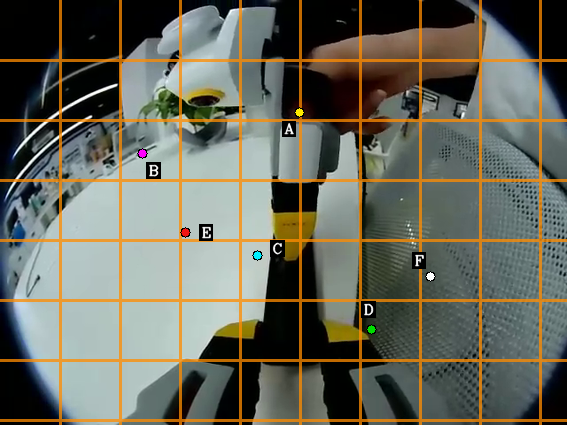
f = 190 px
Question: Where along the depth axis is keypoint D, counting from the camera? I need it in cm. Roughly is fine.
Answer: 12 cm

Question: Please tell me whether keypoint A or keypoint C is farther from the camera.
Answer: keypoint C

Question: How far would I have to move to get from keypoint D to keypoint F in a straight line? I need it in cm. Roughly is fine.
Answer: 6 cm

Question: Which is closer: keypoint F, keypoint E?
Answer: keypoint F

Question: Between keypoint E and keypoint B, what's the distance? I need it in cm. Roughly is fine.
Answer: 83 cm

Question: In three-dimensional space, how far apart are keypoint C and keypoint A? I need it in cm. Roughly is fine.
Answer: 14 cm

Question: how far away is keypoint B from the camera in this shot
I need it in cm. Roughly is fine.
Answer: 63 cm

